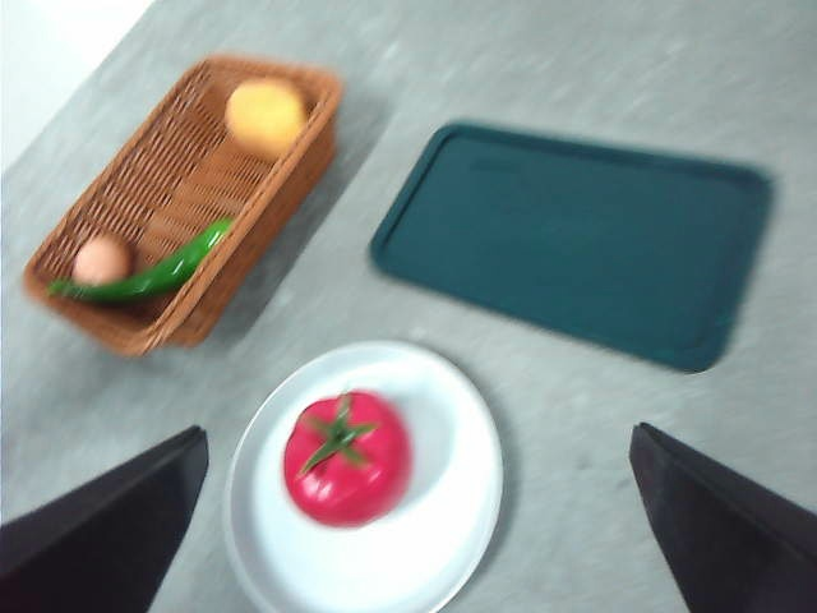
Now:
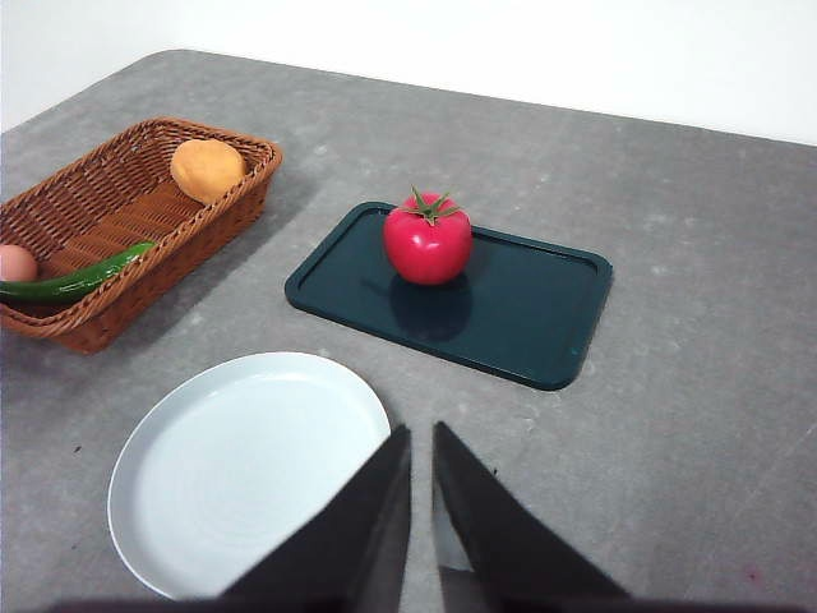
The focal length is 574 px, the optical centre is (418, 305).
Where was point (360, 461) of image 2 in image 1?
[468, 473]
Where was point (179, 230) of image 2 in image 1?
[248, 206]
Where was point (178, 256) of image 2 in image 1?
[253, 234]
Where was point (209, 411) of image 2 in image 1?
hidden
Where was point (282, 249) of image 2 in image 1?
[362, 200]
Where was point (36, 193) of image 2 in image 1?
[107, 178]
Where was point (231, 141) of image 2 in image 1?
[284, 77]
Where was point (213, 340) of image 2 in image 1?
[304, 324]
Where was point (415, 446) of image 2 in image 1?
[528, 454]
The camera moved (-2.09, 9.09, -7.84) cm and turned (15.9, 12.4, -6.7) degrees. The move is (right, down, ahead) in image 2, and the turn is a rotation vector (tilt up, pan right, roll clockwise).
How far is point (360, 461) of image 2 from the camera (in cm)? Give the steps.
Match in image 1: (468, 473)
Lens distortion: small
Without the rotation = (468, 473) rotated by (-15.9, -12.4, 6.7) degrees = (308, 667)
Parallax in y = 667 − 461 = 206 px
Pixels from centre = 667 − 305 = 362 px
Depth = (focal length × move down − pixels from centre × move ahead) ÷ parallax = (574 × 9.09 − 362 × (-7.84)) ÷ 206 = (5217.66 − (-2838.08)) ÷ 206 = 8055.74 ÷ 206 = 39.1 cm
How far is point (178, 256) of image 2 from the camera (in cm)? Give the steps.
Match in image 1: (253, 234)
Lens distortion: small
Without the rotation = (253, 234) rotated by (-15.9, -12.4, 6.7) degrees = (108, 367)
Parallax in y = 367 − 256 = 111 px
Pixels from centre = 367 − 305 = 62 px
Depth = (focal length × move down − pixels from centre × move ahead) ÷ parallax = (574 × 9.09 − 62 × (-7.84)) ÷ 111 = (5217.66 − (-486.08)) ÷ 111 = 5703.74 ÷ 111 = 51.4 cm
